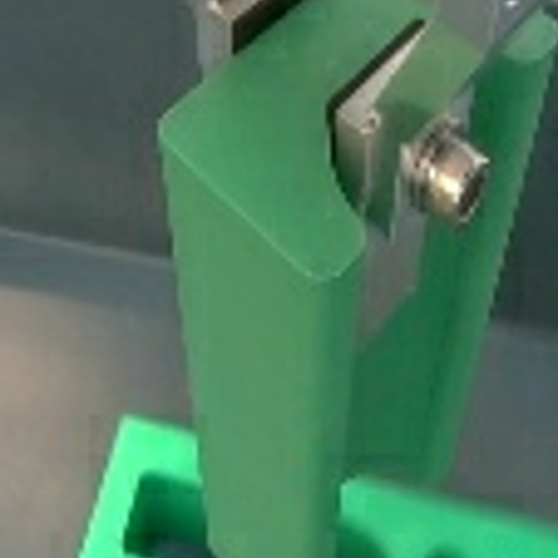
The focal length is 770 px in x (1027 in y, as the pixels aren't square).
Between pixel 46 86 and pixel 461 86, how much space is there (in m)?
0.37

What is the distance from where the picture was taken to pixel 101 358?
459mm

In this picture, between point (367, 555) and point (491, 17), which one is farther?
point (367, 555)

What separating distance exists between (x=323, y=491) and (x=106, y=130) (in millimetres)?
351

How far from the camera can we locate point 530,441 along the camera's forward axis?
43.3 cm

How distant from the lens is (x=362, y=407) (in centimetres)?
17.4

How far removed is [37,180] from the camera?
487 millimetres

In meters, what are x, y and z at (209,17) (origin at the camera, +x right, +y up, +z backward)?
(-0.012, 0.032, -0.134)

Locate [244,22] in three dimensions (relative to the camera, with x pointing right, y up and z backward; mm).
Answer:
(-6, 31, -132)

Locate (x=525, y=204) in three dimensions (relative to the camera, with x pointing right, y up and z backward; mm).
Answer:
(135, 29, -429)

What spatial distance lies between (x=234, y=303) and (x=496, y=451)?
0.34m

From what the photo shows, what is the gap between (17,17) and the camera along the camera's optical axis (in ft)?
1.42

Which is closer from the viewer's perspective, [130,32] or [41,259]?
[130,32]

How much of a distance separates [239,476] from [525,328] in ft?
1.17

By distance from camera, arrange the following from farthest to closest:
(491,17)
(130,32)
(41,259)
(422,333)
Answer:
(41,259) > (130,32) > (422,333) > (491,17)

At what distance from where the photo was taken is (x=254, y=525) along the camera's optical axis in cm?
15.8

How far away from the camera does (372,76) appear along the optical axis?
0.429ft

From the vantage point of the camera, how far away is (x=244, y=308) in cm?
12.5

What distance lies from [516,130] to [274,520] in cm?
7.1

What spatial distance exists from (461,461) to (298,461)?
1.027ft

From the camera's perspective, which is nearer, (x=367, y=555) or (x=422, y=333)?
(x=422, y=333)

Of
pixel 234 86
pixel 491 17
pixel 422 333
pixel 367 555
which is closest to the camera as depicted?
pixel 491 17

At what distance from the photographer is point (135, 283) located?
48.8 cm
